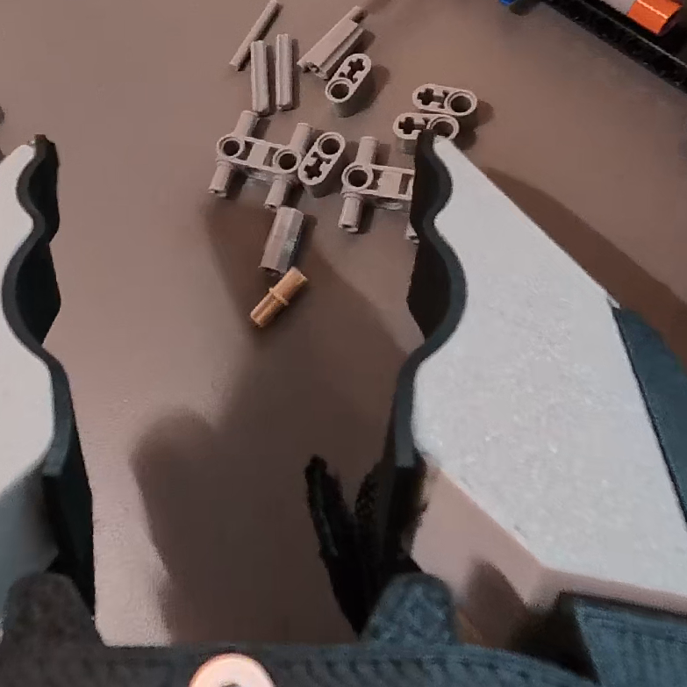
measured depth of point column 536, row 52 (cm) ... 17.7
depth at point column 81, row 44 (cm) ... 19.9
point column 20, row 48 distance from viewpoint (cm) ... 20.2
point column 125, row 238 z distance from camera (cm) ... 18.1
